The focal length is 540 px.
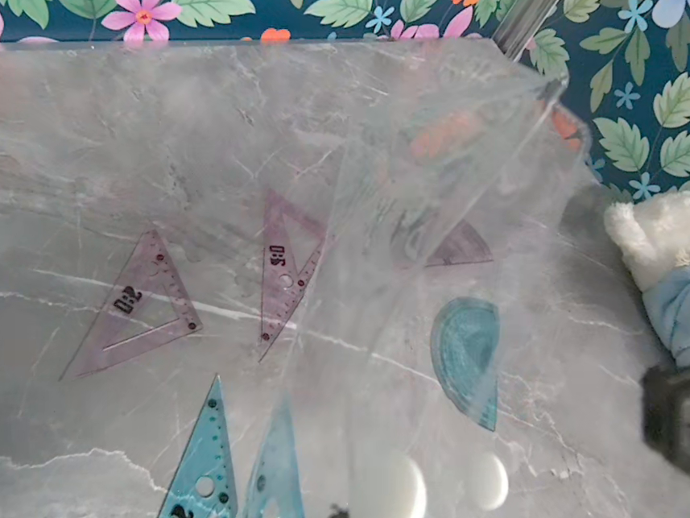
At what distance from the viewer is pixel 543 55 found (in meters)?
0.689

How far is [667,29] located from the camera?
56.1 centimetres

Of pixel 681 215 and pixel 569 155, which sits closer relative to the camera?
pixel 681 215

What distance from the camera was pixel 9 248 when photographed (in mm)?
326

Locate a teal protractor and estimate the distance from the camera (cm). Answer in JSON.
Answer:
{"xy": [472, 350], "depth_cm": 41.2}

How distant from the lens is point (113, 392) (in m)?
0.307

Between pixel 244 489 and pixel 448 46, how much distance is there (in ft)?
1.676

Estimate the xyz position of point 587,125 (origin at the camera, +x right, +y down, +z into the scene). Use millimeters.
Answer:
(308, -160, 666)

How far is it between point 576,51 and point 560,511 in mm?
509

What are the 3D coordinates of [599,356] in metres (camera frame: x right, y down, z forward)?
(0.218, 0.077, 0.458)

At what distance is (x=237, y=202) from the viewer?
0.402 metres

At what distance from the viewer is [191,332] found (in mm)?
340

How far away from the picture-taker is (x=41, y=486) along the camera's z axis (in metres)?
0.275

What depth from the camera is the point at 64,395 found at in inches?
11.73

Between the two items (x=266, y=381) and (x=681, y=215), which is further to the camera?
(x=681, y=215)

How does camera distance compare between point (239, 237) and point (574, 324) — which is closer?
point (239, 237)

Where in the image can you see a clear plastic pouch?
(437, 216)

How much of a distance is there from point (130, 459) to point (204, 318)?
0.086m

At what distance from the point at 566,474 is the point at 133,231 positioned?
1.110 feet
